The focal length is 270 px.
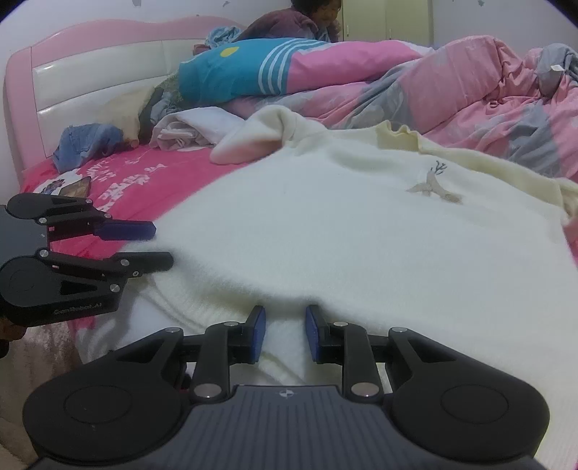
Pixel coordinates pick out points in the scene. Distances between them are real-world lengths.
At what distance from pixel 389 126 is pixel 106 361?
525 millimetres

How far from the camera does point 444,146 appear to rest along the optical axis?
442 millimetres

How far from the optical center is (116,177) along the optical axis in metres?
0.405

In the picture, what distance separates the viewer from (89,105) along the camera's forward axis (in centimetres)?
73.0

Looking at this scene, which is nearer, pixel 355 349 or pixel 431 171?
pixel 355 349

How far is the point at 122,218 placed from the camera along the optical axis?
0.288 meters

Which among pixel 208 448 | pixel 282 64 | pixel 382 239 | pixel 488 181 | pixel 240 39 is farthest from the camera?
pixel 240 39

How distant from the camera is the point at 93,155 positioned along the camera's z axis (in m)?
0.560

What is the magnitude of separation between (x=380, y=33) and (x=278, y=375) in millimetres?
2293

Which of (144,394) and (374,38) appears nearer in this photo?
(144,394)

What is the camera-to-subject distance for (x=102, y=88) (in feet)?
2.471

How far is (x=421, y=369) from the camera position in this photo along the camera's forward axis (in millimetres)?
63

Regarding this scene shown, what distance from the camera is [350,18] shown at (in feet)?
4.917

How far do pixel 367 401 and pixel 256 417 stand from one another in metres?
0.027

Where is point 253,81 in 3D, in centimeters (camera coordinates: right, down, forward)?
(-8.7, -41.8, 58.8)

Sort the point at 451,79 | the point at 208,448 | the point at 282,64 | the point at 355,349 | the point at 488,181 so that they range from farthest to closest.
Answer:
the point at 282,64 → the point at 451,79 → the point at 488,181 → the point at 355,349 → the point at 208,448

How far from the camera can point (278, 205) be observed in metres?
0.250

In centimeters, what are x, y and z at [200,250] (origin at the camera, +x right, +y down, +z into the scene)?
(-6.5, 0.3, 19.5)

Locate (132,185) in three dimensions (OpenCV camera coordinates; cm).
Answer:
(-24.4, -9.6, 36.5)

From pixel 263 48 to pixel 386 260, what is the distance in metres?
0.702

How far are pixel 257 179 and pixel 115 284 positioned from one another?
0.222 metres

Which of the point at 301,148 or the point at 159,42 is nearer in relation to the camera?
the point at 301,148

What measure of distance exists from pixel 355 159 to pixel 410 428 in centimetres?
39.7
